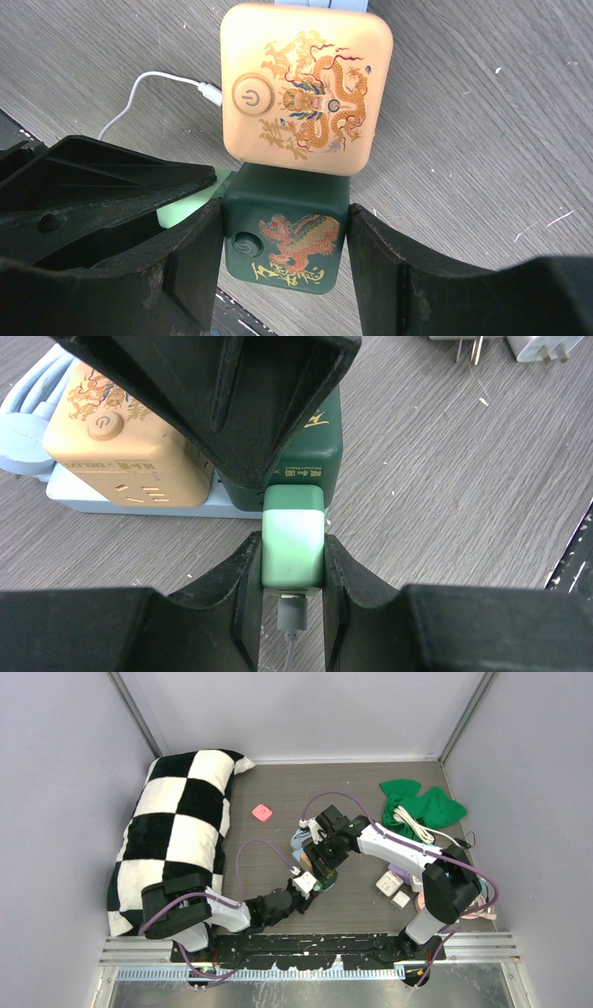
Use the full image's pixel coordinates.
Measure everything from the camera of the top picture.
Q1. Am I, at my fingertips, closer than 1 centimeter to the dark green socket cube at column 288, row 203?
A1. no

